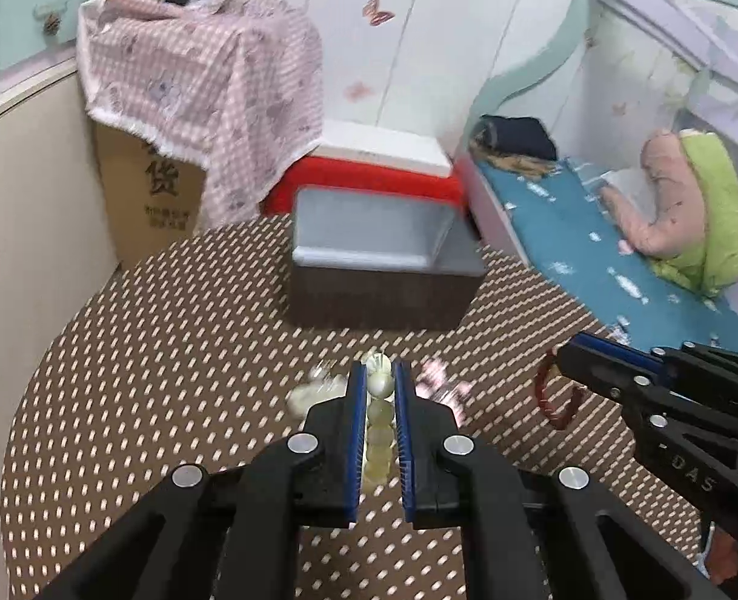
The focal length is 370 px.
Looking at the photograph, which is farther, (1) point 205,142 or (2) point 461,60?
(2) point 461,60

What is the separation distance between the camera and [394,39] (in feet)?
3.999

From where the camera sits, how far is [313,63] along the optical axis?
1.124m

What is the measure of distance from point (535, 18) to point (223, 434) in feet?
5.589

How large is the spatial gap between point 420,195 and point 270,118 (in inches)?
25.48

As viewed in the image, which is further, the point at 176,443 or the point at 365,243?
the point at 365,243

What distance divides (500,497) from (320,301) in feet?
0.702

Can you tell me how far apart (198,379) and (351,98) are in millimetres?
1467

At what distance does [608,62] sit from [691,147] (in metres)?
0.572

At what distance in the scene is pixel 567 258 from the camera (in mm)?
991

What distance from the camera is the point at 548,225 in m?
1.109

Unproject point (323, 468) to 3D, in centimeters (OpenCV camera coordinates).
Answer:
(-1.0, 3.8, 7.8)

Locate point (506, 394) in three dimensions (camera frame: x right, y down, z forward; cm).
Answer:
(10.8, 7.6, 27.7)

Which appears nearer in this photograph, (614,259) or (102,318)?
(102,318)

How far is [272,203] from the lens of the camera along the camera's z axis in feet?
4.427

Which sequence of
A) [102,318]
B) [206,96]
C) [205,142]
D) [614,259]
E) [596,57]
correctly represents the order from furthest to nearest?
[596,57] > [614,259] > [205,142] > [206,96] > [102,318]

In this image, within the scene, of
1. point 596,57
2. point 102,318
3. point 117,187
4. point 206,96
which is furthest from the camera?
point 596,57

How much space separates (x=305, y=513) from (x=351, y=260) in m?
0.190

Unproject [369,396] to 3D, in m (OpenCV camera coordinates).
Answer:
(0.000, 0.031, 0.120)

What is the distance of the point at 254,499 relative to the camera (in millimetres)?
63

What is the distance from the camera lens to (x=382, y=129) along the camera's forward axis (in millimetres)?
1474

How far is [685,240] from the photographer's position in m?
0.978

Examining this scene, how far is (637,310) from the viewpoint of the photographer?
90.2 centimetres
